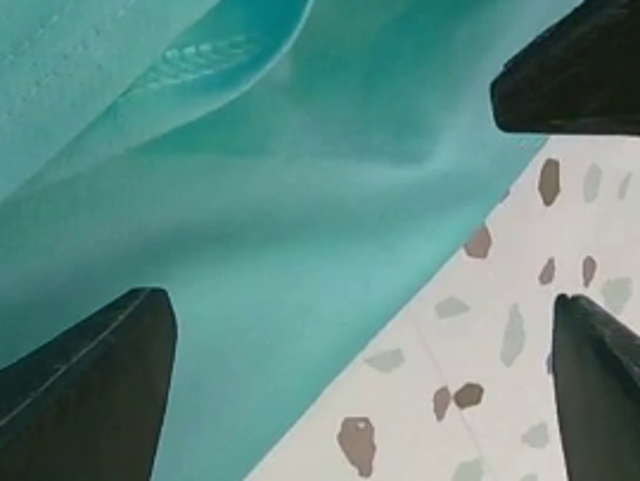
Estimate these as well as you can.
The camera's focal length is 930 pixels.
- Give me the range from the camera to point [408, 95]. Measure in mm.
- 216 mm.
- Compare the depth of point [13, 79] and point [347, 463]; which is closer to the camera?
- Point [13, 79].
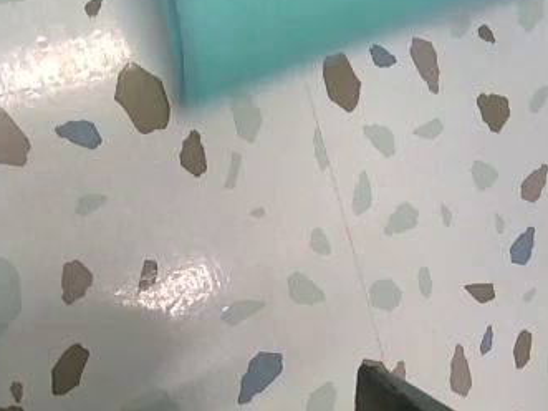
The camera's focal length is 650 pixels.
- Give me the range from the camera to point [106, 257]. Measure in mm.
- 166 mm.
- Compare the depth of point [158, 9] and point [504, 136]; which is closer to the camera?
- Point [158, 9].
